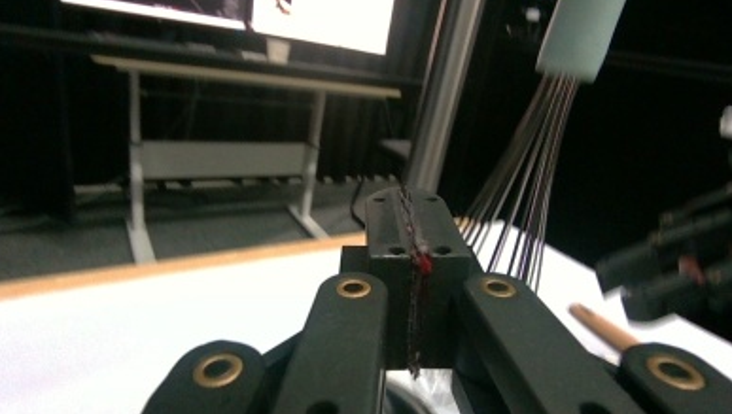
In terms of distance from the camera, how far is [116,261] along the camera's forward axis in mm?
1480

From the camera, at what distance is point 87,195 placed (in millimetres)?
1851

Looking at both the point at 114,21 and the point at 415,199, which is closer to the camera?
the point at 415,199

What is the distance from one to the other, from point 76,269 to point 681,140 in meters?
1.894

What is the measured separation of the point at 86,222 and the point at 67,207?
0.834 feet

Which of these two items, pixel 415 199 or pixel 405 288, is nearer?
pixel 405 288

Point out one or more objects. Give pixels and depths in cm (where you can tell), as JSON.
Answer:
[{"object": "whisk wires", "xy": [530, 189]}, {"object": "thin wooden stick", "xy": [604, 327], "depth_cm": 49.3}]

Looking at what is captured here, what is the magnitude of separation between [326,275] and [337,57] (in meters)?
1.513

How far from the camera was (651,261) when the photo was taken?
276 millimetres

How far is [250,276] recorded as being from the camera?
1.525 ft

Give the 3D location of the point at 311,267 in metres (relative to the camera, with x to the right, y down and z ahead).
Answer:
(-0.068, 0.075, 0.510)

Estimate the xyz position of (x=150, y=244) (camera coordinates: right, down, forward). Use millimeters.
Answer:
(-825, 145, 1559)

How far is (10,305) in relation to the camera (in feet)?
1.166

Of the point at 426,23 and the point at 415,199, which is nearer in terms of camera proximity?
the point at 415,199

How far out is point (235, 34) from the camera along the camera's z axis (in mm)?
1574

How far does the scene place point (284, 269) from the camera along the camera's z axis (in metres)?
0.495

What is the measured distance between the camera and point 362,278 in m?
0.076

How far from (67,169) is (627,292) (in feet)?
5.480
